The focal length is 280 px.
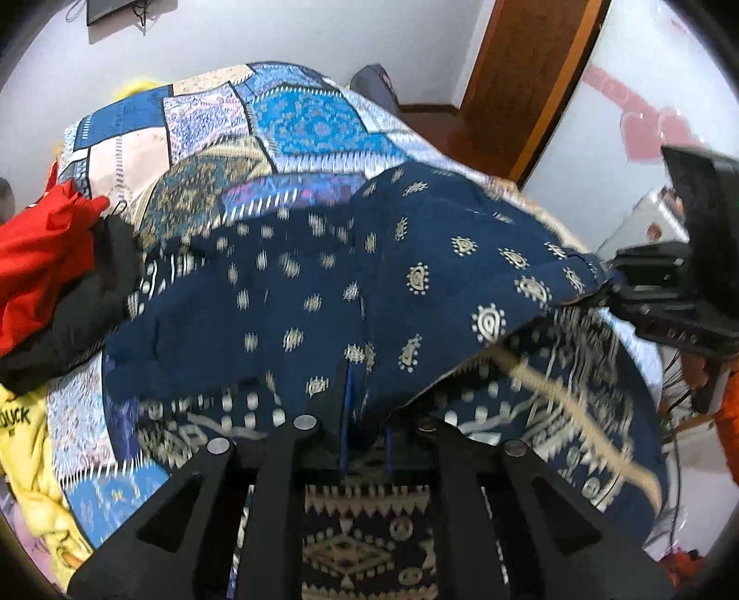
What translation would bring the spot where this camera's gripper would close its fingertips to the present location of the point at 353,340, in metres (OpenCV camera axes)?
(-0.010, -0.007, 0.054)

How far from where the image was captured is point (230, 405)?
0.16 metres

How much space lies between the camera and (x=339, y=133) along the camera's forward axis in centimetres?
46.1

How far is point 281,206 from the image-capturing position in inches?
10.85

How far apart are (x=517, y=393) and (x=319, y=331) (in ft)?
0.46

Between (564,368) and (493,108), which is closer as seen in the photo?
(564,368)

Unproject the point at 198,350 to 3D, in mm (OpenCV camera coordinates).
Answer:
(-123, 37, 176)

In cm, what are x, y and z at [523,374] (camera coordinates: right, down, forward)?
(10.6, 5.2, 17.1)

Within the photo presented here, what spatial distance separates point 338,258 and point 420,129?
1.74m

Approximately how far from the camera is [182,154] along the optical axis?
15.14 inches

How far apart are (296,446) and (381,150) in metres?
0.50

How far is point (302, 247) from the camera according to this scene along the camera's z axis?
0.22 metres

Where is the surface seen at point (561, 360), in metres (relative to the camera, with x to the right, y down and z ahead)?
(0.145, 0.047, 0.176)

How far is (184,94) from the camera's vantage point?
411 millimetres

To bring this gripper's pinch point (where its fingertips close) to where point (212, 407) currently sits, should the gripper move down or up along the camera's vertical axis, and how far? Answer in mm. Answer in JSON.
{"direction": "down", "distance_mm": 36}

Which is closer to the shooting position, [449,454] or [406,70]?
[449,454]

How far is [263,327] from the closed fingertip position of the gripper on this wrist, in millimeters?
95

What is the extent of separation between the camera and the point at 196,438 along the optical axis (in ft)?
0.46

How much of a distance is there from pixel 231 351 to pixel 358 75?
5.132 ft

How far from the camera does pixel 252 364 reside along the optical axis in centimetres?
17.3

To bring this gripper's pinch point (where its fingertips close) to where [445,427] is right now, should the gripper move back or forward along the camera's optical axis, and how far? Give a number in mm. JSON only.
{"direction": "back", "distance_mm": 52}

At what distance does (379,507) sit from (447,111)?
240.9 cm

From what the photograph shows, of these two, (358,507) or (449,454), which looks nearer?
(449,454)

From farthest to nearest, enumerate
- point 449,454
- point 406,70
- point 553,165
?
point 406,70 → point 553,165 → point 449,454

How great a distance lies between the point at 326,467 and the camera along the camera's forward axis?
0.217 feet

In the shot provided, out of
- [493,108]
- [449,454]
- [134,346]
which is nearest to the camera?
[449,454]

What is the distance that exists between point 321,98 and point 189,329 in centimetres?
51.6
